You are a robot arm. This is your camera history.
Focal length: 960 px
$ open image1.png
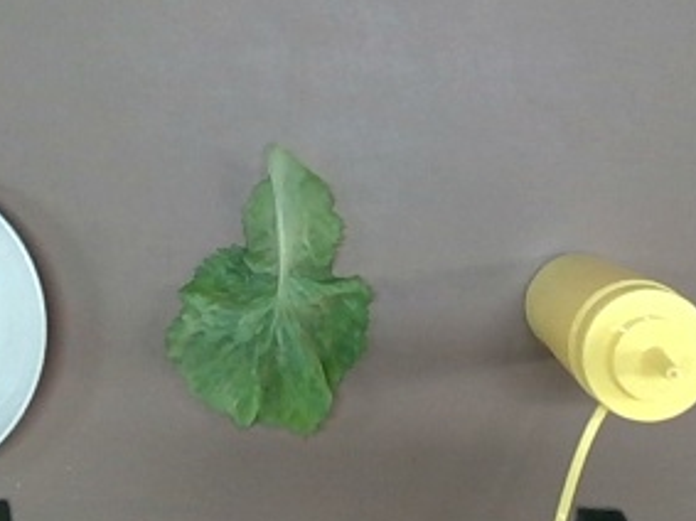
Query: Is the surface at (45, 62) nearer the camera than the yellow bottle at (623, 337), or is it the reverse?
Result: the yellow bottle at (623, 337)
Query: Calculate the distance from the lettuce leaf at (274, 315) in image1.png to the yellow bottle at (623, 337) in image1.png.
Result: approximately 23.0 centimetres
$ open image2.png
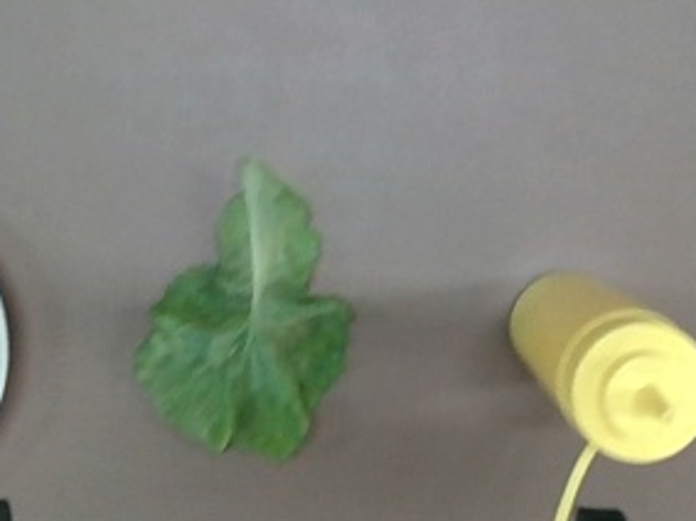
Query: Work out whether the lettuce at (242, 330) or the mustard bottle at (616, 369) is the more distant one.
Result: the lettuce
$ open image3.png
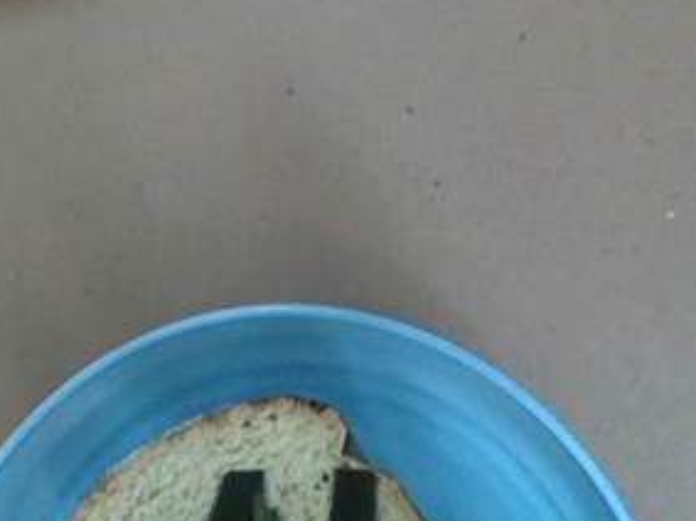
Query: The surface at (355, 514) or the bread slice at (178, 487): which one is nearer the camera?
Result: the surface at (355, 514)
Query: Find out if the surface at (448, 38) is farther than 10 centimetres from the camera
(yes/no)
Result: yes
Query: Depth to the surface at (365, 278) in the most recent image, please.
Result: approximately 28.2 centimetres
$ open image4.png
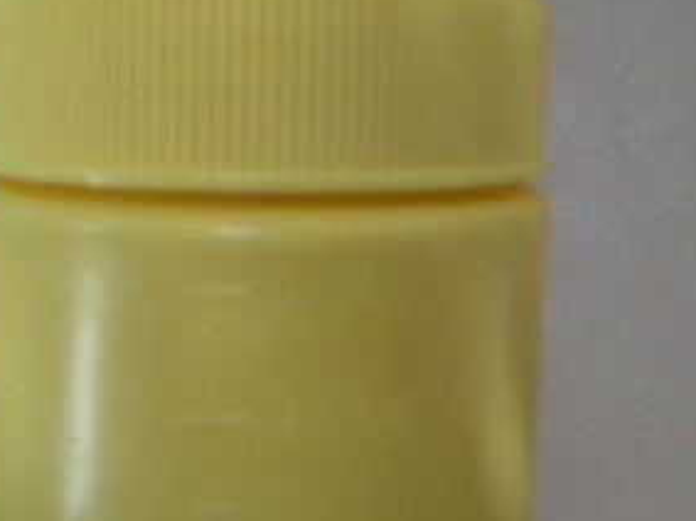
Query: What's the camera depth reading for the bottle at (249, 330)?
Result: approximately 7.9 centimetres
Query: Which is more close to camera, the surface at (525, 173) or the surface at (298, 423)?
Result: the surface at (298, 423)
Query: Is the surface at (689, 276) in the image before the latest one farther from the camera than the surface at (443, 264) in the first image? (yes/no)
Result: no
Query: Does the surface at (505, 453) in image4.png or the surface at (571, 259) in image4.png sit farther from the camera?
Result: the surface at (571, 259) in image4.png
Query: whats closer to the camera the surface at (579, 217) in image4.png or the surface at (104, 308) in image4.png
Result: the surface at (104, 308) in image4.png
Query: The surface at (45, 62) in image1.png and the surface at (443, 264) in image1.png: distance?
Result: approximately 27.9 centimetres
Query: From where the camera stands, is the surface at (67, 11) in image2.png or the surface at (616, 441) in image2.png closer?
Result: the surface at (616, 441) in image2.png
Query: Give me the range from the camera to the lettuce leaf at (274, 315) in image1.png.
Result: approximately 58.4 centimetres
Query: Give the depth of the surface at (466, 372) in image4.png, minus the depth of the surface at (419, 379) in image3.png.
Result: -16.4 centimetres
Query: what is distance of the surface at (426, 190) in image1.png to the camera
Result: approximately 59.2 centimetres
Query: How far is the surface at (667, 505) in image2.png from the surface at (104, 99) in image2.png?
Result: approximately 41.8 centimetres
